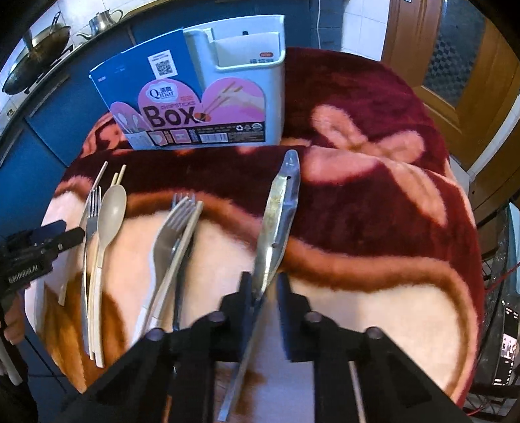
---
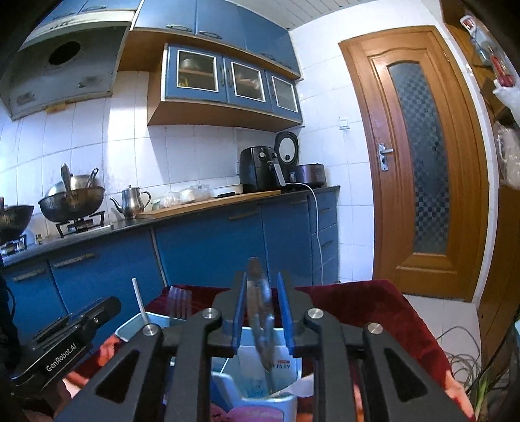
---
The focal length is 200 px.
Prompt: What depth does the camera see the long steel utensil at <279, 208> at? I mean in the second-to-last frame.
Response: About 12.2 cm.

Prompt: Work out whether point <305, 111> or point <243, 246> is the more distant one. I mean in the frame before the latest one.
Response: I think point <305, 111>.

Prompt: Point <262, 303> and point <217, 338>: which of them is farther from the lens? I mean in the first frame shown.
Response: The farther one is point <262, 303>.

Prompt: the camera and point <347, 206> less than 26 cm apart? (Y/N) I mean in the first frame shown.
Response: Y

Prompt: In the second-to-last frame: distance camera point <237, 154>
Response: About 17.6 cm from the camera.

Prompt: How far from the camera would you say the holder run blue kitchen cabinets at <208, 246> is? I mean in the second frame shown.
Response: Roughly 70.6 cm.

